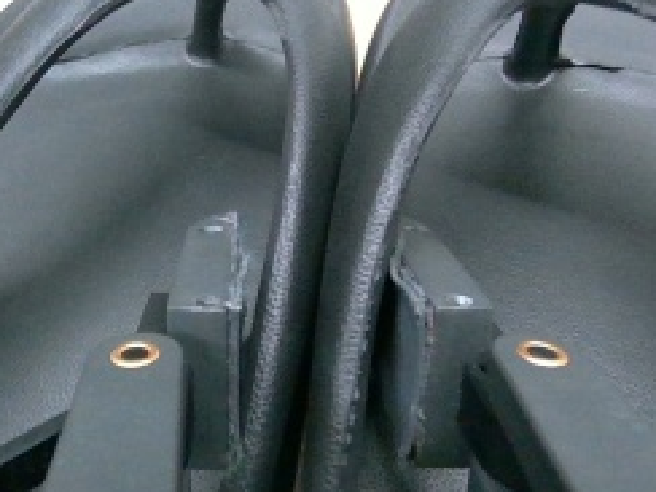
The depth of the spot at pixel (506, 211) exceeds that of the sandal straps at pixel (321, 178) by 59mm.
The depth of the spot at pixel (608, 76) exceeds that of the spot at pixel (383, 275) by 91mm.
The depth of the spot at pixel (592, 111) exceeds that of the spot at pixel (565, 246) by 25mm.
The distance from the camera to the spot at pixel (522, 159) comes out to 163mm.
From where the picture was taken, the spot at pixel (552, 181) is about 158mm away.
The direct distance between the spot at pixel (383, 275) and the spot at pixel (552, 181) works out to 91mm.
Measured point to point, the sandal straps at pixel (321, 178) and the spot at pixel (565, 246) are 77mm apart.
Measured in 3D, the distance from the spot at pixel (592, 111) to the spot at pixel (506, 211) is 44mm.
